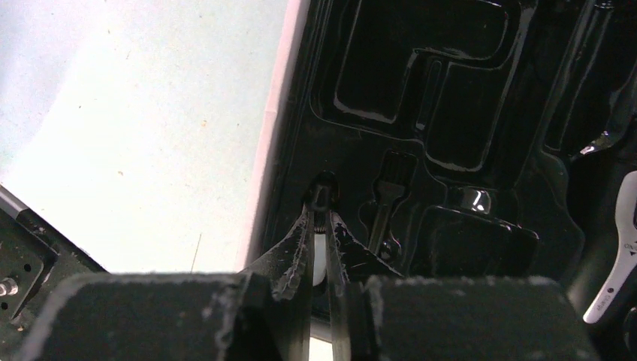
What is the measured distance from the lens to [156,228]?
228mm

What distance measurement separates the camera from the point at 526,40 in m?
0.160

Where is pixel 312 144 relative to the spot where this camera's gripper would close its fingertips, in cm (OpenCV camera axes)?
(-0.4, -3.4, 0.1)

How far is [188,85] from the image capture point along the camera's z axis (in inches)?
8.20

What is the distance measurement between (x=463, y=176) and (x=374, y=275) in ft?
0.368

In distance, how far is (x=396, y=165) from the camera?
0.488 feet

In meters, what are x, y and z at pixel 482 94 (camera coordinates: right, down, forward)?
(0.085, -0.046, 0.168)

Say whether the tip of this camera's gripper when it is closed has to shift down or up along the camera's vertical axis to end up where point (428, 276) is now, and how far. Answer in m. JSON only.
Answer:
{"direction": "down", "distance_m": 0.030}

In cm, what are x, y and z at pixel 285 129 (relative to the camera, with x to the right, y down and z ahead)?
(-1.6, -2.4, 14.8)

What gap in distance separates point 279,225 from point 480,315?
133 mm

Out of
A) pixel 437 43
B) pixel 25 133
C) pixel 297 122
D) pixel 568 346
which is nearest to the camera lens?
pixel 568 346

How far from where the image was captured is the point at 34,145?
230mm

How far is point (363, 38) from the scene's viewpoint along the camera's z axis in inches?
6.99

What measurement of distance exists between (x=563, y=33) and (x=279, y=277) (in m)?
0.166

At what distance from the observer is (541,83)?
0.494 ft

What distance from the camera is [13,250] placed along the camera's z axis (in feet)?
0.778

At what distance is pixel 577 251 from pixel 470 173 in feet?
0.189

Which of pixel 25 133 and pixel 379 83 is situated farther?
pixel 25 133

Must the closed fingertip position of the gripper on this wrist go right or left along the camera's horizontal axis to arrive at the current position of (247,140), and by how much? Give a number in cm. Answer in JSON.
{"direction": "left", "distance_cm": 4.7}

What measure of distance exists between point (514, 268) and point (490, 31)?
120 mm

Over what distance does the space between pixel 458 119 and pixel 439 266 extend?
3.03 inches

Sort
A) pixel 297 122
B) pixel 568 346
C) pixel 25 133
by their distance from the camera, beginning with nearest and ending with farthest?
pixel 568 346, pixel 297 122, pixel 25 133

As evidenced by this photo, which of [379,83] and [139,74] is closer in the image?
[379,83]

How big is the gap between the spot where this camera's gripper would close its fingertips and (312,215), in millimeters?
11

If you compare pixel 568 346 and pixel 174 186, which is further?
pixel 174 186

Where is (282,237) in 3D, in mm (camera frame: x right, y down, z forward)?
(-19, 27, 160)

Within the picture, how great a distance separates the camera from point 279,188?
15.5 centimetres
